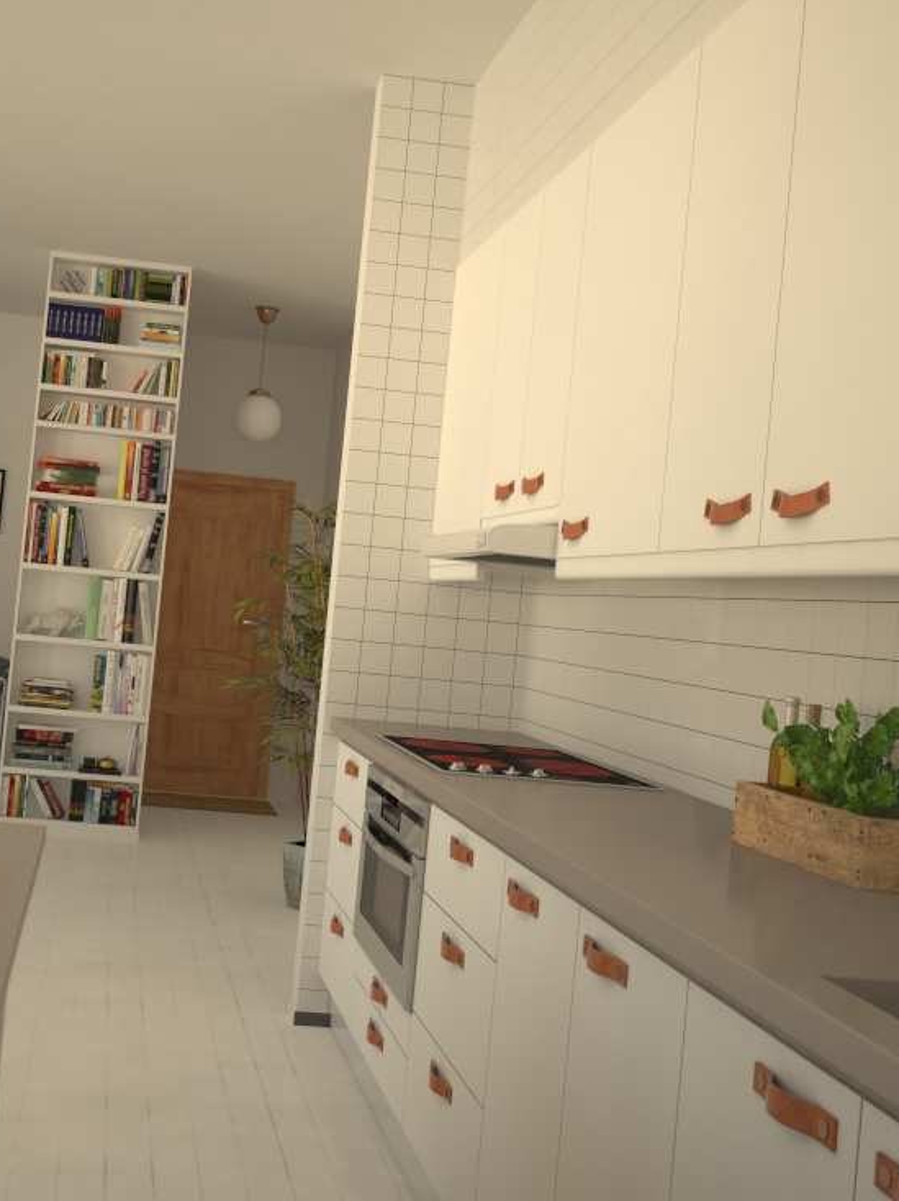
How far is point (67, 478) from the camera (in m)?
7.335
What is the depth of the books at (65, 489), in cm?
735.7
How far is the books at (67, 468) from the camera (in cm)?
738.1
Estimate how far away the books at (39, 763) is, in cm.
733.6
